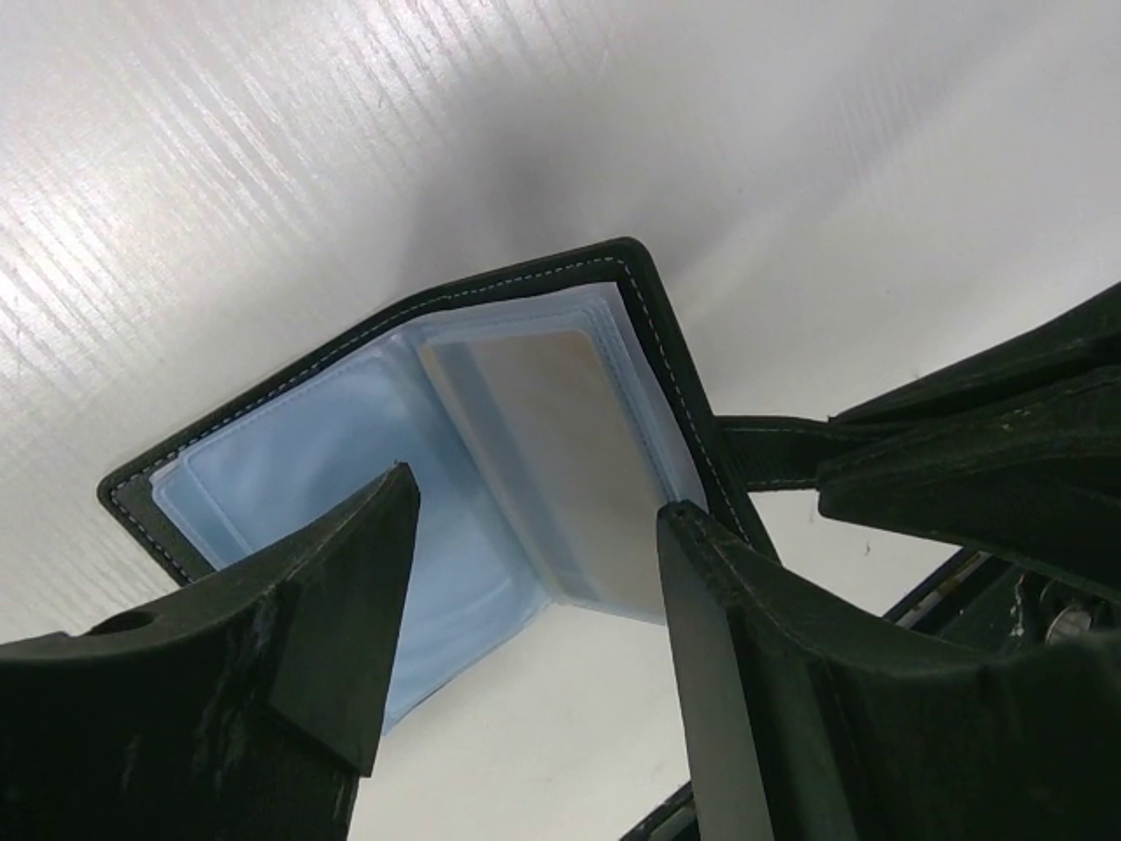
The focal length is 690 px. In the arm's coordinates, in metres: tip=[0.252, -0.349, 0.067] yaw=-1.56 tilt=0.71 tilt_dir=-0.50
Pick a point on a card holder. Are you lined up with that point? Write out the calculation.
Card holder: at (535, 389)
Where the gripper would land if it went straight down: (494, 472)
Offset right in the image ~ 0.003 m
Offset up in the image ~ 0.026 m
Image right, in the arm's axes = (cos(yaw), sin(yaw)) = (cos(-1.56), sin(-1.56)) = (0.011, -1.000)
Image up, in the arm's axes = (-sin(yaw), cos(yaw)) = (1.000, 0.011)
Move = offset right * image right + offset up * image up = 0.003 * (0.011, -1.000) + 0.026 * (1.000, 0.011) = (0.026, -0.003) m
Target = tip + move = (0.252, -0.349) + (0.026, -0.003) = (0.278, -0.352) m
Distance to move = sqrt(0.026**2 + (-0.003)**2) = 0.026 m
Lined up (within 0.02 m)? 0.026 >= 0.02, so no
